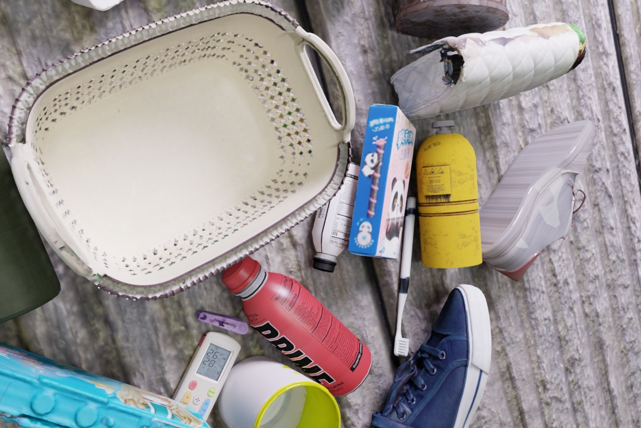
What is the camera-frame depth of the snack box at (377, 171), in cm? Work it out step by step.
Opposite edges: (393, 105), (372, 257)
Actual span across the line of sight ≈ 16.4 cm
Span in pixels = √((393 − 372)² + (257 − 105)²) = 153 px
Focal length ≈ 540 px
Distance = focal length × actual span ÷ span in pixels = 540 × 16.4 ÷ 153 = 57.9 cm
